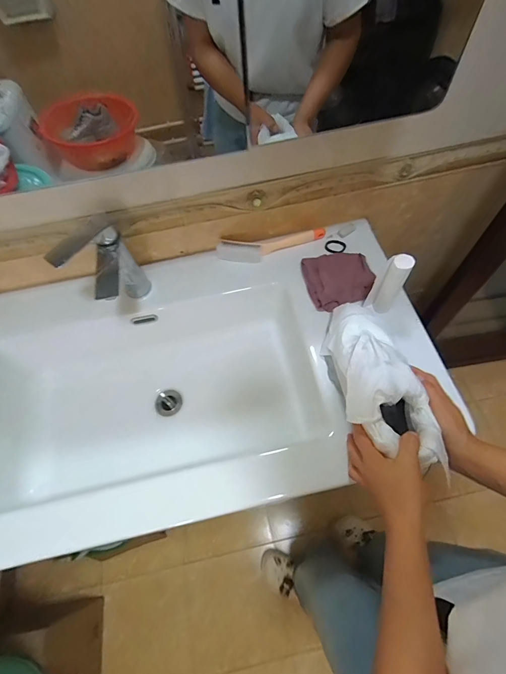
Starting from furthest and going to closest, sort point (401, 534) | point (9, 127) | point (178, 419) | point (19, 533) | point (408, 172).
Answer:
point (9, 127), point (178, 419), point (408, 172), point (19, 533), point (401, 534)

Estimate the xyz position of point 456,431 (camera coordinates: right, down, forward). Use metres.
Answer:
(0.248, 0.116, 0.405)

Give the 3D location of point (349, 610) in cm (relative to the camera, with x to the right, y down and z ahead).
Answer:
(14.7, 41.7, 50.6)

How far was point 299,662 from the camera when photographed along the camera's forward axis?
1007 mm

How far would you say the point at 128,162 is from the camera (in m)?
1.41

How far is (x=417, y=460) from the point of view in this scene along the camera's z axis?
37.5cm

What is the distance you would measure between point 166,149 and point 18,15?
788 mm

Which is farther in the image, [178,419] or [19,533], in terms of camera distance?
[178,419]

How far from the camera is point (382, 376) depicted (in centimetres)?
42.5

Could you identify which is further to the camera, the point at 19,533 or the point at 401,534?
the point at 19,533

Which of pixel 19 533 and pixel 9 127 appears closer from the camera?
pixel 19 533

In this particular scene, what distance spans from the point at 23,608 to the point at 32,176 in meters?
1.34

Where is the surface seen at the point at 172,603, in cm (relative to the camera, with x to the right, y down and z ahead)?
(-27.5, 90.7, 113.3)

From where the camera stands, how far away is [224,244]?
68.1cm

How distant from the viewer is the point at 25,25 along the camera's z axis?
131.9 centimetres

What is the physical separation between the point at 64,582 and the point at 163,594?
1.130 ft

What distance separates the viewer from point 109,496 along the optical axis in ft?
1.66

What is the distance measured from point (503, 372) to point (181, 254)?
4.399ft

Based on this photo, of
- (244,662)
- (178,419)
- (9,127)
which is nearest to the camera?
(178,419)

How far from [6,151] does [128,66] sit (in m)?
0.96

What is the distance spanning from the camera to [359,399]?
17.32 inches

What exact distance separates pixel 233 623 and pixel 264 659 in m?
0.13

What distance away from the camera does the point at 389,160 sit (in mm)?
606
